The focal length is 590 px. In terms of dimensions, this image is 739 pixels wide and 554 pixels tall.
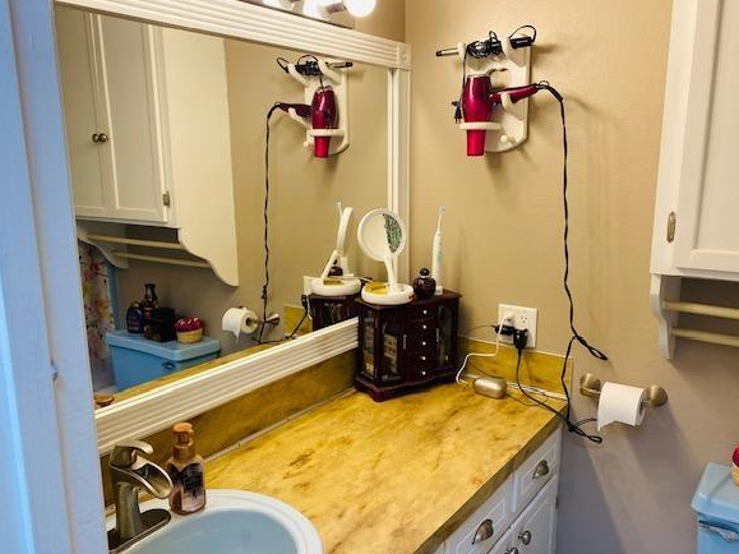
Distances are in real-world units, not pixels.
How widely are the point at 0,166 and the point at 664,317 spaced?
53.7 inches

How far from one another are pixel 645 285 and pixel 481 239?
0.45 meters

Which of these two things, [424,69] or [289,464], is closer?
[289,464]

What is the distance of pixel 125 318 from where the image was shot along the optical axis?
3.82 feet

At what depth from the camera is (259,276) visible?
1468 millimetres

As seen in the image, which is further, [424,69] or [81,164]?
[424,69]

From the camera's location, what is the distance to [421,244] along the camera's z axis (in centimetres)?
185

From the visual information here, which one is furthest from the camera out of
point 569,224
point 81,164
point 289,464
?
point 569,224

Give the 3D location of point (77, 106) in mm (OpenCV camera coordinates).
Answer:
(-508, -296, 1029)

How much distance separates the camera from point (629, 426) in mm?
1560

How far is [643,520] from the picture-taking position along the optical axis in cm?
159

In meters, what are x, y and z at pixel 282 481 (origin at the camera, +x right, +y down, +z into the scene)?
(-0.18, 0.42, 1.20)

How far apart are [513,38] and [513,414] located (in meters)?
0.97

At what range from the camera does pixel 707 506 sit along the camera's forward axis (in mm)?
1311

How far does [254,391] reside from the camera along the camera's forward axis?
1395 millimetres

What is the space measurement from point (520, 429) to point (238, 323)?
73 cm

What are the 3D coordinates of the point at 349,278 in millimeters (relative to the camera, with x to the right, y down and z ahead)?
(-59, 6, 1700)

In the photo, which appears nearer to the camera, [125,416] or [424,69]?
[125,416]

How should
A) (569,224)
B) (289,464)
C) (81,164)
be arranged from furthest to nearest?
(569,224) > (289,464) > (81,164)

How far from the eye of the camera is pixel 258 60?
54.5 inches

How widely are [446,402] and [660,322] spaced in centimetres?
57

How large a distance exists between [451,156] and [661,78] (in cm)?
57

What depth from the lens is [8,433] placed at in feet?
1.31
